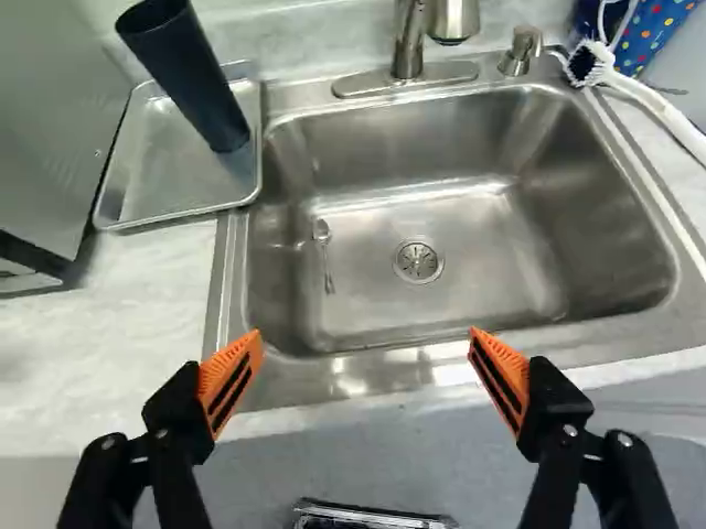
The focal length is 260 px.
Q1. Based on this photo, what's the distance between the drain at pixel (x=417, y=261) and the shallow metal tray at pixel (x=149, y=165) in inches? No need to be exact. Number only.
A1. 19

Q2. How much distance separates the camera from the drain at pixel (x=417, y=261) in inches? No need to be exact. Number only.
A2. 21

Q3. Depth estimate for the shallow metal tray at pixel (x=149, y=165), please. Answer in inches. No need to be exact. Number only.
A3. 16

Q4. Please report the distance between the lens and the sink at pixel (x=531, y=243). Answer in inches. No need to be exact. Number only.
A4. 20

Q5. Could you estimate how far the spoon at pixel (x=325, y=255) is from the camera in inches? No need to be exact. Number only.
A5. 21

